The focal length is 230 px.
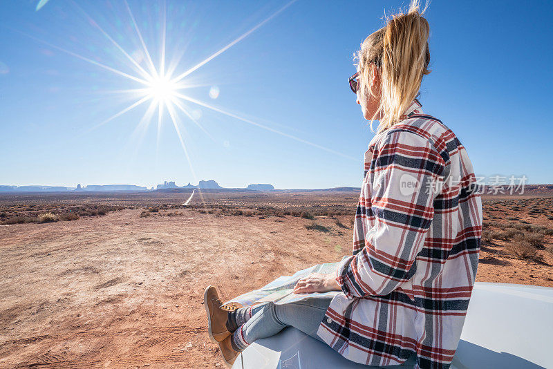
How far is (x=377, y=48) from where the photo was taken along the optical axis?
116cm

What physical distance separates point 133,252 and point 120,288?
8.43 ft

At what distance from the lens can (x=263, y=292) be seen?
5.85 feet

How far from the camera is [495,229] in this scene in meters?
10.9

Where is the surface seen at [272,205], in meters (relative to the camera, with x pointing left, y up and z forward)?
(0.60, -3.33, 37.00)

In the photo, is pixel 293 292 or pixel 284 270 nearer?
pixel 293 292

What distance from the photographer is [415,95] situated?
1.04 m

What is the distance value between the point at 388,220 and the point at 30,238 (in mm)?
12391

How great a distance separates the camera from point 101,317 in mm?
3428

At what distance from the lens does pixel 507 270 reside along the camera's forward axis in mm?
5609

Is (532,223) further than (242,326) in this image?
Yes

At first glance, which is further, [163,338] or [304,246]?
[304,246]

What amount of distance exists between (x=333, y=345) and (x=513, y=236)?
1130 cm

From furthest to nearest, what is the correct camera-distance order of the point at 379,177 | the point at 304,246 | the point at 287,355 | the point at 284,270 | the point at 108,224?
1. the point at 108,224
2. the point at 304,246
3. the point at 284,270
4. the point at 287,355
5. the point at 379,177

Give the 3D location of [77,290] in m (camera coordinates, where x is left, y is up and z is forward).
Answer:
(3.64, -1.94, 4.27)

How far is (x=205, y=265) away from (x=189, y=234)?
4188 millimetres

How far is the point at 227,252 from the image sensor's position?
7.00 m

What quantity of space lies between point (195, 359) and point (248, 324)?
1793mm

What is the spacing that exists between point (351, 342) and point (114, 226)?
42.9 feet

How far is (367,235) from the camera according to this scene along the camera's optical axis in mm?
1010

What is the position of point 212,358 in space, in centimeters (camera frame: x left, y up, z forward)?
(75, -203, 273)

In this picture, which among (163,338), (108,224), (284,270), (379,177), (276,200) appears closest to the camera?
(379,177)

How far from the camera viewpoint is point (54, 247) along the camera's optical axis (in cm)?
716
